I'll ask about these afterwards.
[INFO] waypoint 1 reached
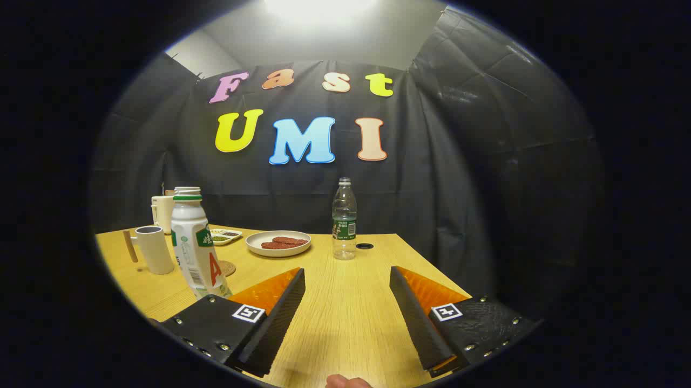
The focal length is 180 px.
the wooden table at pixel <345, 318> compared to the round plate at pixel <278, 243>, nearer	The wooden table.
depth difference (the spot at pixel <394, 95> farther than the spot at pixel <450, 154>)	16.7 cm.
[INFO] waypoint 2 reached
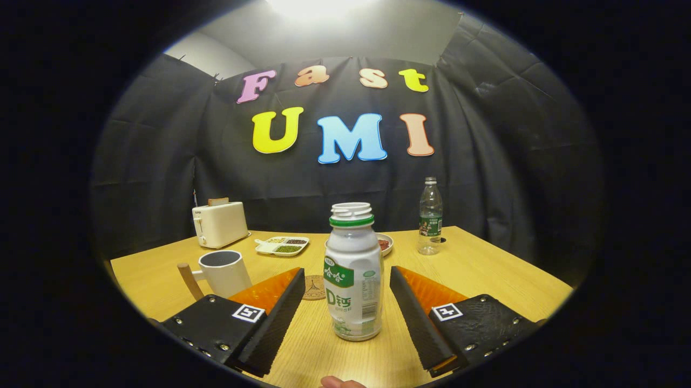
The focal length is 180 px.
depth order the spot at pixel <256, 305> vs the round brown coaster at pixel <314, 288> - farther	The round brown coaster at pixel <314, 288>.
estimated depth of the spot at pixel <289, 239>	57.6 cm.
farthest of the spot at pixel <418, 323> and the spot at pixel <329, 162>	The spot at pixel <329, 162>.
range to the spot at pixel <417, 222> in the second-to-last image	82.5 cm.
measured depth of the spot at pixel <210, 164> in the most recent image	81.2 cm.
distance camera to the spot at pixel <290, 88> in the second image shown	81.5 cm.
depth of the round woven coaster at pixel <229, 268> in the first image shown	29.0 cm.
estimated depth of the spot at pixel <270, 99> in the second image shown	81.4 cm.
